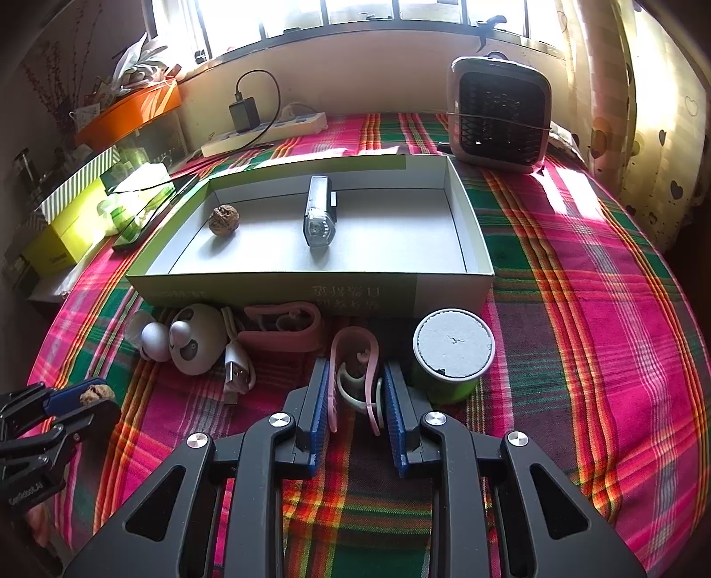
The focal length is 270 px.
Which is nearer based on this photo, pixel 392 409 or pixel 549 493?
pixel 549 493

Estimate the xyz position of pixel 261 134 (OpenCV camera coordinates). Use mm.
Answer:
(-165, -294, 407)

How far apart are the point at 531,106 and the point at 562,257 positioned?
0.166 meters

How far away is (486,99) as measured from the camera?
0.200 metres

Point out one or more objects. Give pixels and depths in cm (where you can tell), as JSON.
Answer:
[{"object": "USB cable", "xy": [237, 369]}, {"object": "green can", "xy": [451, 353], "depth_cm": 10.0}, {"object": "open green box", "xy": [276, 289], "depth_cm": 14.1}, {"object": "black flashlight", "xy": [319, 216], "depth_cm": 17.6}, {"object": "pink clip", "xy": [357, 352], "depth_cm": 12.4}, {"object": "small fan", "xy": [499, 116], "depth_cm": 20.7}]

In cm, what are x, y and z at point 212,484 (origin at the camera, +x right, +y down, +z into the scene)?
(-4.1, 5.4, 5.8)

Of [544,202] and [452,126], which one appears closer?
[544,202]

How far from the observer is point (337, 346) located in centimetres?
12.2

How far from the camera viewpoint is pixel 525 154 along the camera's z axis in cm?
22.3

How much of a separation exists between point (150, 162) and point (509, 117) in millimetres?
646

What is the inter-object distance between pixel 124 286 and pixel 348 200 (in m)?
0.246

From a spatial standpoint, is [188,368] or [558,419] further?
[188,368]

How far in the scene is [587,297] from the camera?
0.139 metres

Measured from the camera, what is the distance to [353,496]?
0.094 metres

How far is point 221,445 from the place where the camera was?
0.226 ft

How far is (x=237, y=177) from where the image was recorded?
243 millimetres

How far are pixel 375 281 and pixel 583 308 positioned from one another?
0.144m

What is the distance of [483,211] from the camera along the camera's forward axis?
0.686ft
